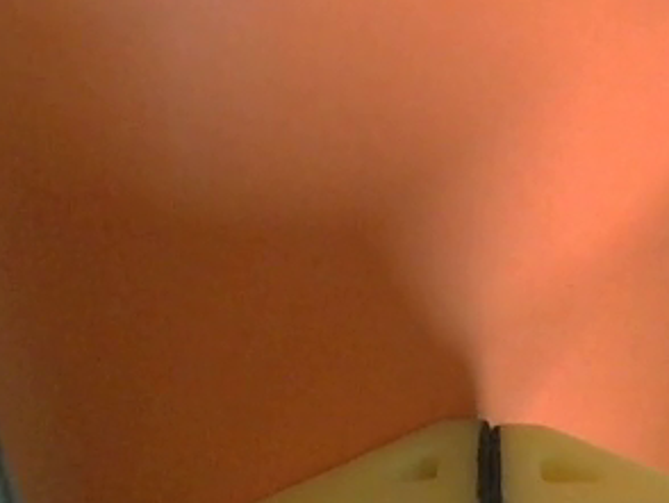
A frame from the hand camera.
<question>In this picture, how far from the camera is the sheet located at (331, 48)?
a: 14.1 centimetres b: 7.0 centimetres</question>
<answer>b</answer>
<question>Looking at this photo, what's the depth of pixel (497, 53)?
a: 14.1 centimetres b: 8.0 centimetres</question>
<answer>b</answer>
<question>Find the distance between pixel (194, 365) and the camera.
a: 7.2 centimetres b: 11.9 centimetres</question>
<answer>a</answer>
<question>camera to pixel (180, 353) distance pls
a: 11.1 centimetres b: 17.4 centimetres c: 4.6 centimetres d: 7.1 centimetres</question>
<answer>d</answer>
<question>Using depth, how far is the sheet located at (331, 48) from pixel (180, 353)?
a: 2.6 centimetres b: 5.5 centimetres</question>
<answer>a</answer>
